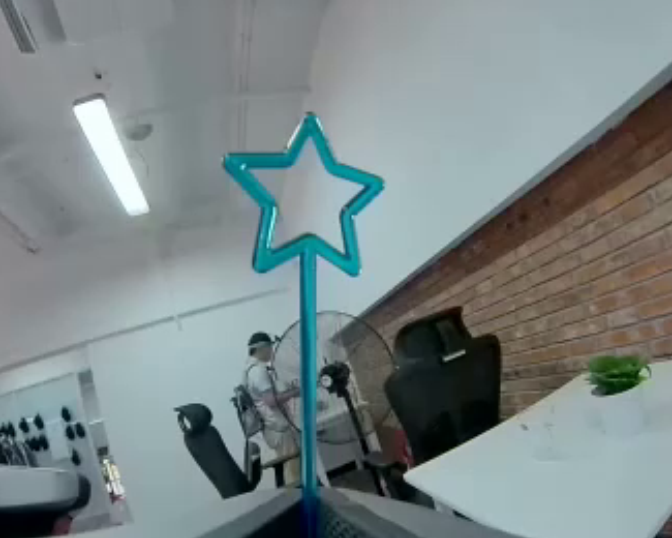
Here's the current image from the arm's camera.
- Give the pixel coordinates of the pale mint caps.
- No pale mint caps in view, so I can't say.
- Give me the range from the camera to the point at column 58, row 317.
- 8.7 feet.
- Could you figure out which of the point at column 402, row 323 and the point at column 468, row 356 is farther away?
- The point at column 402, row 323.
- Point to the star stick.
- column 307, row 212
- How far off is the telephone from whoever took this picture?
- I can't tell, because I don't see any telephone.
